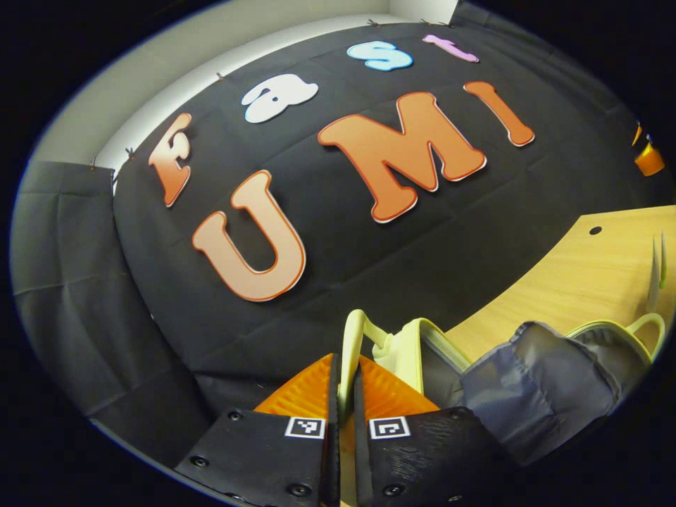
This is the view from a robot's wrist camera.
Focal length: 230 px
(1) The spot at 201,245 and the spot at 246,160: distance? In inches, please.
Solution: 12.3 inches.
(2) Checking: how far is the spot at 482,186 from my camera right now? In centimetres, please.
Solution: 55.4 centimetres.
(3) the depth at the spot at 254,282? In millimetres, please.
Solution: 598 millimetres.
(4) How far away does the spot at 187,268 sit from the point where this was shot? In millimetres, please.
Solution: 602 millimetres.
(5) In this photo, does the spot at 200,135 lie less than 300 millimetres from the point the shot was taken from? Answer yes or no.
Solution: No.
